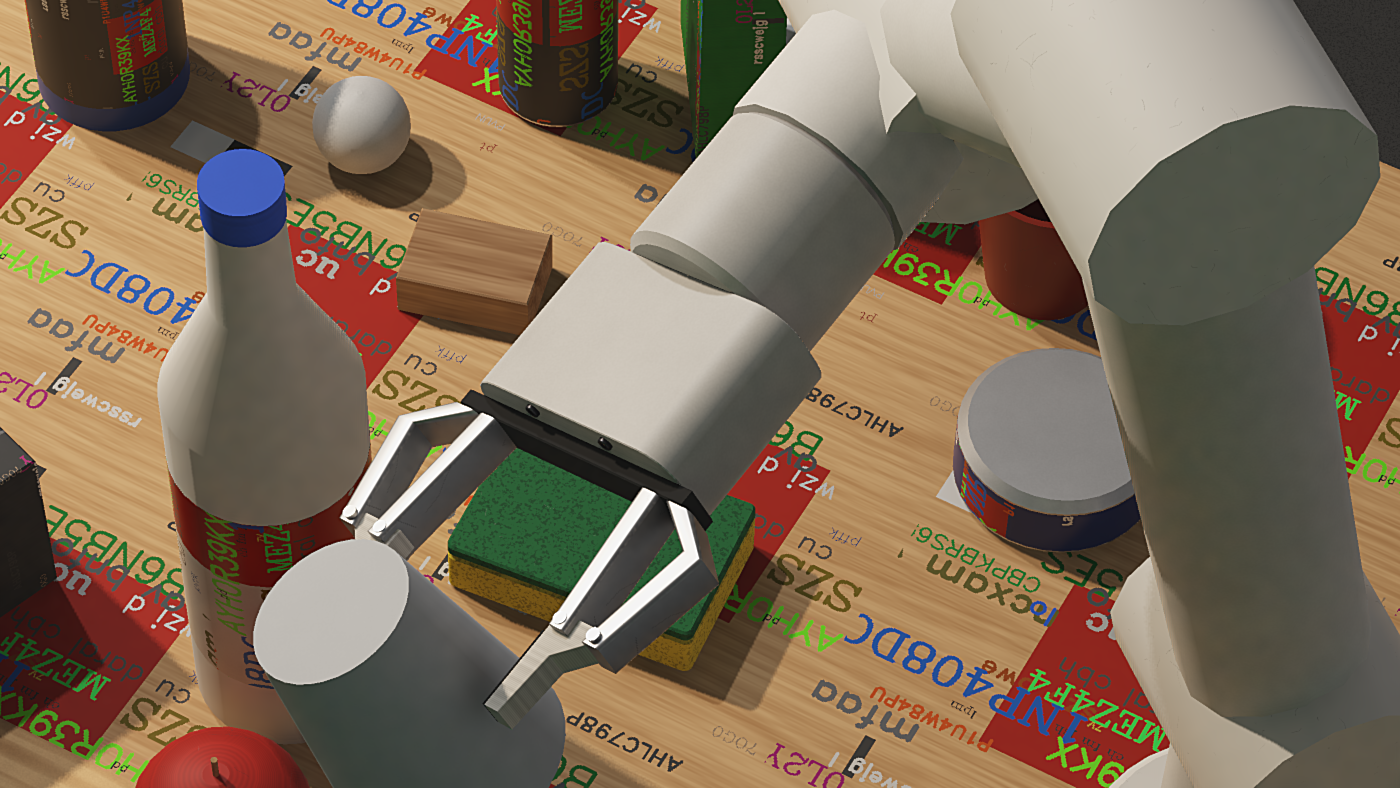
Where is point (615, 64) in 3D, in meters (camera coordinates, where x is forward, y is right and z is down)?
(1.834, -0.037, -0.145)

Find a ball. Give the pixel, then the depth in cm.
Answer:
[361, 125], 179.3 cm

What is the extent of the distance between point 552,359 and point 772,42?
49.3 centimetres

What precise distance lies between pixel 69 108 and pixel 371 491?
566mm

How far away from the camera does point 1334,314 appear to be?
70.47 inches

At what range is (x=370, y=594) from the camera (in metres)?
1.235

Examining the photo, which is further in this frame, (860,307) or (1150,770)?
(860,307)

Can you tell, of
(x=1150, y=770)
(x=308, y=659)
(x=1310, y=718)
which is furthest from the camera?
(x=1150, y=770)

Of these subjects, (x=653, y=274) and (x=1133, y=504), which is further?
(x=1133, y=504)

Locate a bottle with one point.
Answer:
(254,434)

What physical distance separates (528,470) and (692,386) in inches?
17.20

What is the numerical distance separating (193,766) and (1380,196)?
0.600 m

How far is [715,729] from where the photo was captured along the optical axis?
165.7 cm

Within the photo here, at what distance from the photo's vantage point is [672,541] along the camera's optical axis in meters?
1.676

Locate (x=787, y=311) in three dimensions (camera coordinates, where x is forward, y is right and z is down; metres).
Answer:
(1.287, 0.027, -0.025)

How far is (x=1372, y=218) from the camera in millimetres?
1823

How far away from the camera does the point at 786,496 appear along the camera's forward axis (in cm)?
172.6

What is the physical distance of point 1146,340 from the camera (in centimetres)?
123.5

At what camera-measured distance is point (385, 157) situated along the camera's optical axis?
180.4cm
